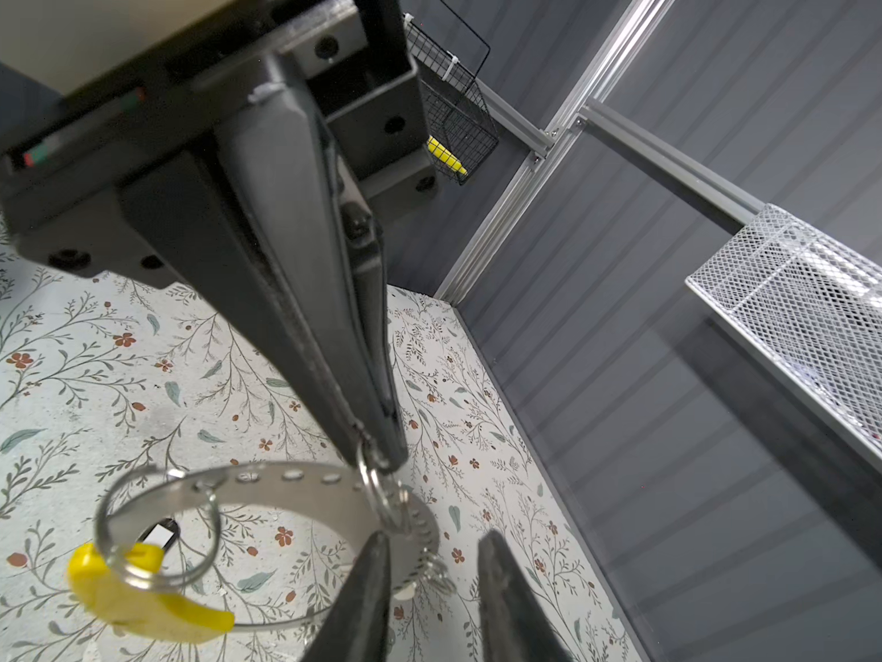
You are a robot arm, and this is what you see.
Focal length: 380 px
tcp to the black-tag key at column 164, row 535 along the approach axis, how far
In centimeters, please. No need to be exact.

Still 15 centimeters.

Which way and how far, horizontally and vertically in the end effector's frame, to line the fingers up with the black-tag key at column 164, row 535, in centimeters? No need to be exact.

The gripper should go 22 centimeters left and 19 centimeters down.

